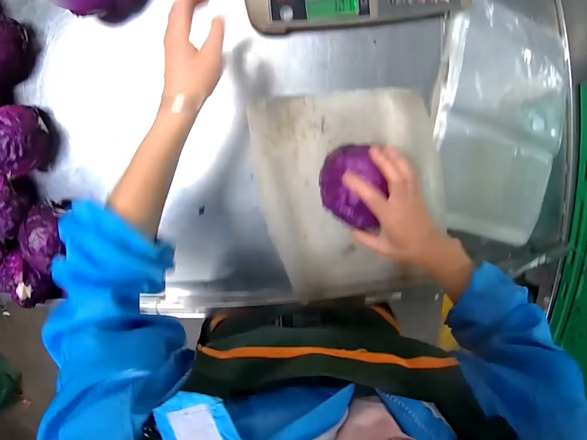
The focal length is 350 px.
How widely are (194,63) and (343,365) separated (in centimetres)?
28.6

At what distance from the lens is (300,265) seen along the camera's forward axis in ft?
1.77

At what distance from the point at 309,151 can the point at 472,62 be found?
29.8 cm

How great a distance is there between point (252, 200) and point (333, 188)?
0.15 meters

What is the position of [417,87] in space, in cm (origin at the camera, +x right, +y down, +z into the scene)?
(19.2, -20.0, 48.8)

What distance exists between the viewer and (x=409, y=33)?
1.477ft

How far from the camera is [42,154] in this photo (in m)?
0.46

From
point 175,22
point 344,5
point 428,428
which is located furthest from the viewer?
point 344,5

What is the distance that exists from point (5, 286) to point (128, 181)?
405mm

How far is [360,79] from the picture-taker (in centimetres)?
47.7

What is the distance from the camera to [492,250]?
567 mm

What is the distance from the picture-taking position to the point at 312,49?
1.492 ft

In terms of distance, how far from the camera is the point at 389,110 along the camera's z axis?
0.47 meters

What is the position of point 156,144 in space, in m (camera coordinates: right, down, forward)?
(-0.122, -0.064, 0.288)

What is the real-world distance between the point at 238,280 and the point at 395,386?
0.36 meters

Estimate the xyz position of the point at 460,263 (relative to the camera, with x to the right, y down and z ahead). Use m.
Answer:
(0.199, 0.059, 0.385)

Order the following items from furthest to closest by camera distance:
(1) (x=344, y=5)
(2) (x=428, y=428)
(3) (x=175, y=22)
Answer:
(1) (x=344, y=5), (3) (x=175, y=22), (2) (x=428, y=428)

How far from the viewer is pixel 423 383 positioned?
0.818 feet

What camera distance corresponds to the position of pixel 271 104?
467mm

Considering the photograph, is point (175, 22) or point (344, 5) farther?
point (344, 5)

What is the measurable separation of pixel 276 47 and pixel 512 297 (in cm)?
45.3

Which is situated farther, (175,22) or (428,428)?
(175,22)
